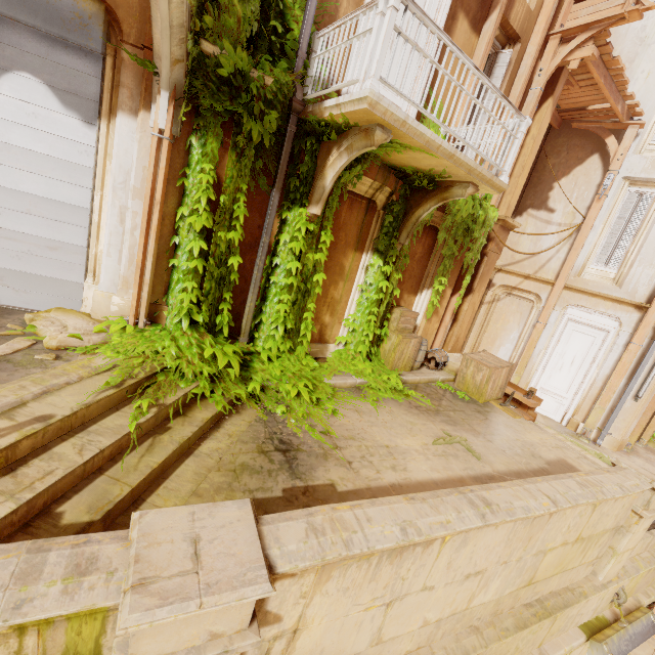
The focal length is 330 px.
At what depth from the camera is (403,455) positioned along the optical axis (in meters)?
5.02

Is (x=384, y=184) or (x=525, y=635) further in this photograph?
(x=384, y=184)

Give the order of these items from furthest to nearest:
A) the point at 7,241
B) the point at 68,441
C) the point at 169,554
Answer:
the point at 7,241 > the point at 68,441 > the point at 169,554

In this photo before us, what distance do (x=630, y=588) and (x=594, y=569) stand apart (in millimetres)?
1682

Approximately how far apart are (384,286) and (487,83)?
378 centimetres

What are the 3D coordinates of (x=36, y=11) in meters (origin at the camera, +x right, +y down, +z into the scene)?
(-3.45, -3.74, 3.88)

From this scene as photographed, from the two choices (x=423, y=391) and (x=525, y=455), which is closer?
(x=525, y=455)

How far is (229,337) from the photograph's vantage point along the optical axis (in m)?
6.28

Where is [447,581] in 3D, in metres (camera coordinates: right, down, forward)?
(0.96, 2.02, 2.60)

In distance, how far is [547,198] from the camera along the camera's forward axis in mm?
11539

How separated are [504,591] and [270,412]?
11.4 feet

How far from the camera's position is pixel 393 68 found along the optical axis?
6.00 meters

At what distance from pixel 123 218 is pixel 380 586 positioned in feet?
17.2

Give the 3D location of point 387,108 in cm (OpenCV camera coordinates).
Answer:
(76, -277, 415)

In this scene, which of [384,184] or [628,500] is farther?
[384,184]

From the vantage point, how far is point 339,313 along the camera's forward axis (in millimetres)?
7566

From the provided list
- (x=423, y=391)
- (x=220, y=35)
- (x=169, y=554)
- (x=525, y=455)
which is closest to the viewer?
(x=169, y=554)

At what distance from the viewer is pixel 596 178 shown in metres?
10.7

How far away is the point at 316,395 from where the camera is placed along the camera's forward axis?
5836mm

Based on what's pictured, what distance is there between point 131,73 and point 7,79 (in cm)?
149

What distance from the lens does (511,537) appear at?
9.16 feet

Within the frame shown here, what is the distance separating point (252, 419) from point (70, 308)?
3.30m

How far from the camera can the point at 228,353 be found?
5219 mm
